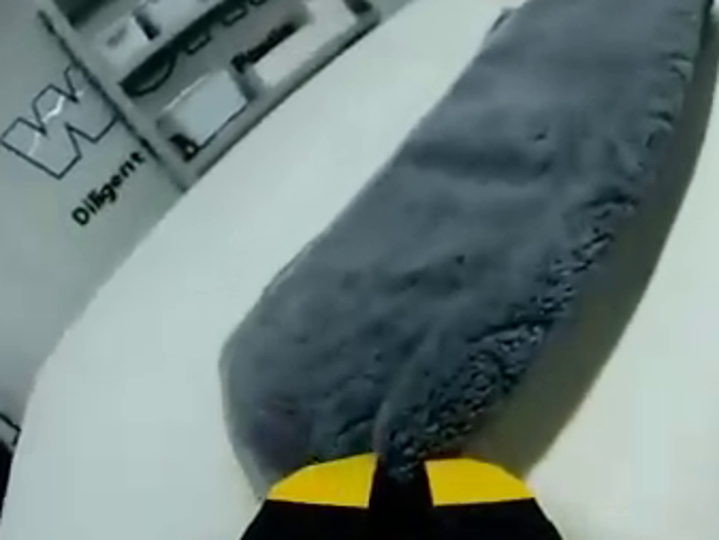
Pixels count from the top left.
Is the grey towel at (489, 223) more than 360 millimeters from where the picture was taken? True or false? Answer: false
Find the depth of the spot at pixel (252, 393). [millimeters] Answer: Maybe 160 millimeters.
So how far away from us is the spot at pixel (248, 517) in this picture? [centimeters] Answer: Roughly 16 centimeters.
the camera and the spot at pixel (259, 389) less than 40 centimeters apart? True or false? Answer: true
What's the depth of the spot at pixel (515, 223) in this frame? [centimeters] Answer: About 14 centimeters.
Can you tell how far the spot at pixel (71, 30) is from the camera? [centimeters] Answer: Close to 147 centimeters.
